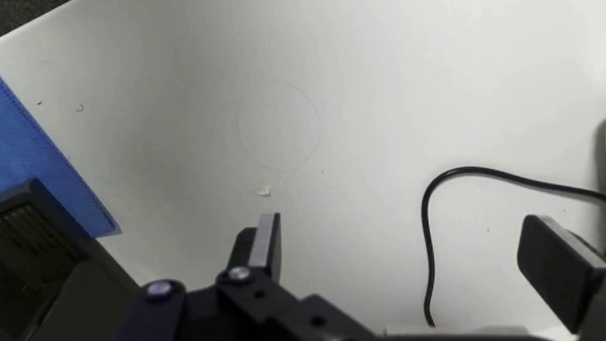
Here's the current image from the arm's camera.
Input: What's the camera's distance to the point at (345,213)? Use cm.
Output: Close to 47.1 centimetres.
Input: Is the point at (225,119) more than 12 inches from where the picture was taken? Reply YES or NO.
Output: YES
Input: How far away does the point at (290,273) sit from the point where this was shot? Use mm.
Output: Depth: 519 millimetres.
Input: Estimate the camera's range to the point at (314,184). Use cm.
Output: Looks like 45.3 centimetres.
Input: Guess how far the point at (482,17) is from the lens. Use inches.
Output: Its depth is about 14.3 inches.
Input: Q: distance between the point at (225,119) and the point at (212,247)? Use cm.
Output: 16.2 centimetres
